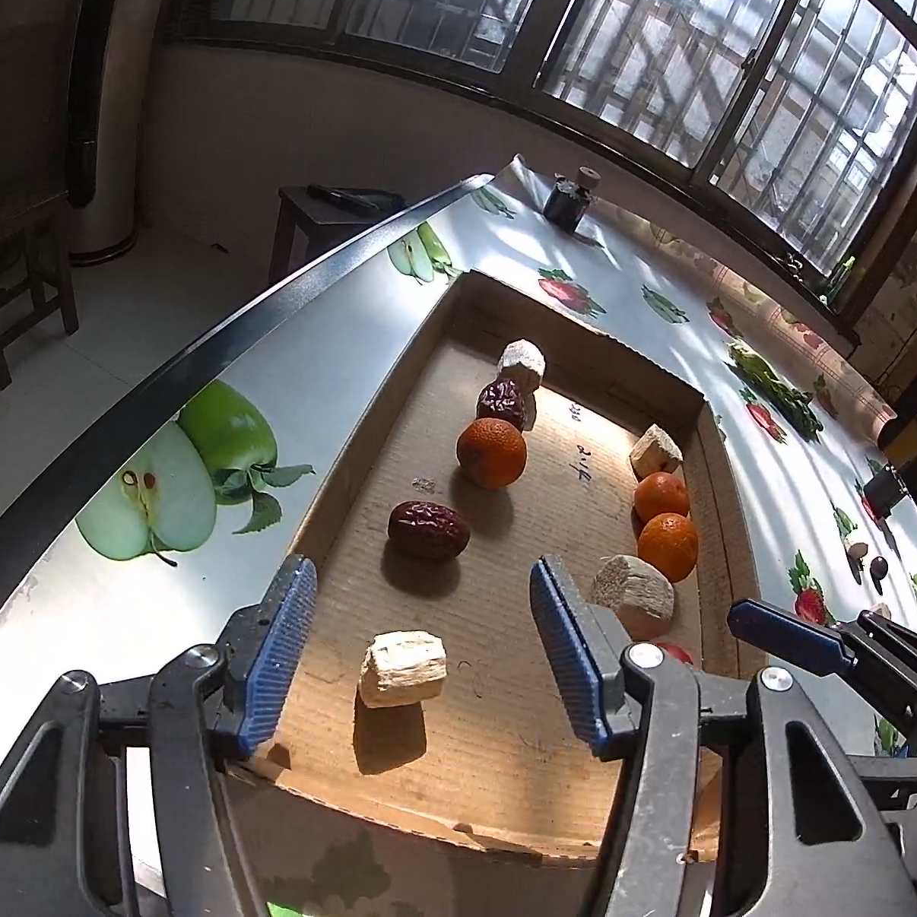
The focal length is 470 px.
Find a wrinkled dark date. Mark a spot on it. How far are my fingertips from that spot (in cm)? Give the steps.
Where the fingertips would meet: pixel (423, 562), depth ≈ 13.1 cm
Wrinkled dark date: pixel (427, 531), depth ≈ 17.5 cm
Ahead = object depth − fingertip depth = 17.5 − 13.1 = 4.4 cm
Right of the fingertips ≈ 0.2 cm
Down from the fingertips ≈ -0.1 cm
Straight-line distance = √(ahead² + right² + down²) = √(4.4² + 0.2² + (-0.1)²) = 4.4 cm
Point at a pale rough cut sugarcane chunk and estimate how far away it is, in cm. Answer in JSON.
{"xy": [655, 452], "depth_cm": 25.6}
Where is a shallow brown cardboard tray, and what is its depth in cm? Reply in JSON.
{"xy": [487, 767], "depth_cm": 13.3}
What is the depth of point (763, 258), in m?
1.034
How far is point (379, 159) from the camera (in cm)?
122.4
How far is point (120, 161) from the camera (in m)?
1.188
